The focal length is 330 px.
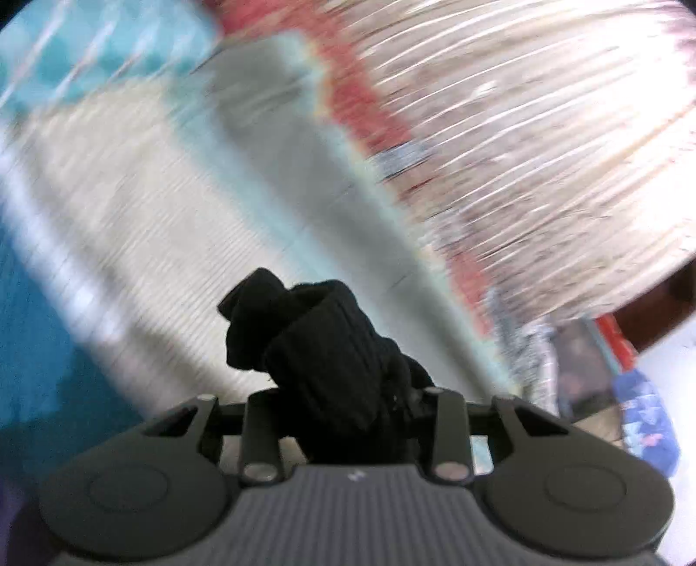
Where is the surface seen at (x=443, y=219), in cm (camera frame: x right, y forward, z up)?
(31.1, 112.8, 29.1)

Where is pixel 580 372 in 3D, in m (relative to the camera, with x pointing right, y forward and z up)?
(0.993, 1.179, -0.322)

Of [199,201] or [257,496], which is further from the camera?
[199,201]

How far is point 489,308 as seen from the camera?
1253 millimetres

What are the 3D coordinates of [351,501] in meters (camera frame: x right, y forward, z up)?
(-0.001, 0.051, -0.037)

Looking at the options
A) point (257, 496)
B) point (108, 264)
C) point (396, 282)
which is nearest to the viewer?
point (257, 496)

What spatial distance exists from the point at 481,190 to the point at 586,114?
25.90 inches

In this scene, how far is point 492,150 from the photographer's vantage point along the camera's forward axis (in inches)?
47.76

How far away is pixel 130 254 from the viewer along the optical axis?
10.49 inches

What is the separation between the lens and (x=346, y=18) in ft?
3.198

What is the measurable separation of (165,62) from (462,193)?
1.271 m

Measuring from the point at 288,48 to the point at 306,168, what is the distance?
298 millimetres

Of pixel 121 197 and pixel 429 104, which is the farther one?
pixel 429 104

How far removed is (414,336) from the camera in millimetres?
756

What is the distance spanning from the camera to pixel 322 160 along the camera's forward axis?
0.657 metres

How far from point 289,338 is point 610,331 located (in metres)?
1.799

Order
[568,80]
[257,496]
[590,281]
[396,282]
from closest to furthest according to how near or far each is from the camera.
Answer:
[257,496], [396,282], [568,80], [590,281]

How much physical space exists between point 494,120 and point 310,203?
3.286 feet

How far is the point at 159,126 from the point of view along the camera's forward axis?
0.390m

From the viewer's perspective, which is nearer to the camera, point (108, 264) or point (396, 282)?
point (108, 264)

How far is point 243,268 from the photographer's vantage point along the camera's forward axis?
1.351ft

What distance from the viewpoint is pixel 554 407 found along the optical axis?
1.122m

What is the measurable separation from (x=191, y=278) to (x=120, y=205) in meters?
0.122
